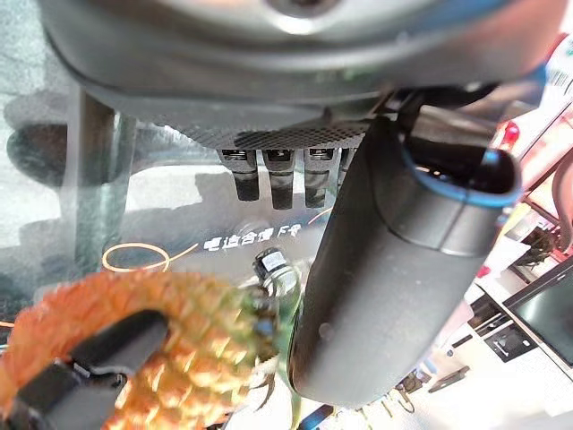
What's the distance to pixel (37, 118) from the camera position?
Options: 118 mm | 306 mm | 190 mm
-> 190 mm
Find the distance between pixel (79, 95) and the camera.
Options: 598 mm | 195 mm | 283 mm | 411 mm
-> 195 mm
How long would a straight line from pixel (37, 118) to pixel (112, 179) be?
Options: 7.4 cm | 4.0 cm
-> 7.4 cm
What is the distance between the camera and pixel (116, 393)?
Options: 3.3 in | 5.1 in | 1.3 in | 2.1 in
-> 5.1 in
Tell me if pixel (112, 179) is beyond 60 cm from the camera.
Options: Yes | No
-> No
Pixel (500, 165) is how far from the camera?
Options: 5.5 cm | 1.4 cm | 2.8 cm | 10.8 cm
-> 5.5 cm
